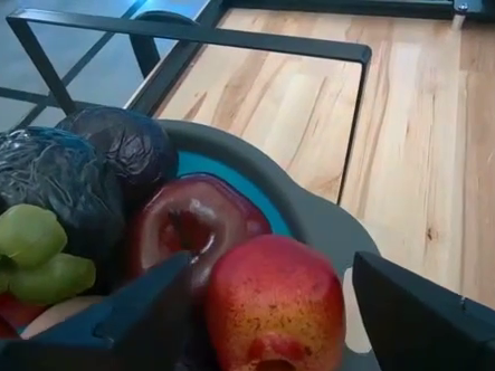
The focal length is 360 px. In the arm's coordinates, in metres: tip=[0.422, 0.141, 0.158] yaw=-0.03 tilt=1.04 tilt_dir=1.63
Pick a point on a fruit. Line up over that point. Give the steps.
Fruit: at (274, 295)
Spot straight below the gripper: (279, 268)
Offset right in the image ≈ -0.002 m
Offset up in the image ≈ -0.012 m
Image right, in the arm's axes = (cos(yaw), sin(yaw)) = (cos(-0.03), sin(-0.03)) = (1.000, -0.030)
Image up, in the arm's axes = (-sin(yaw), cos(yaw)) = (0.030, 1.000)
Move = offset right · image right + offset up · image up = -0.002 · (1.000, -0.030) + (-0.012) · (0.030, 1.000) = (-0.002, -0.012) m
Goal = tip + move = (0.422, 0.141) + (-0.002, -0.012) = (0.420, 0.129) m
Length of the move = √((-0.002)² + (-0.012)²) = 0.012 m
Lined up before the move (within 0.02 m)? 0.012 < 0.02, so yes
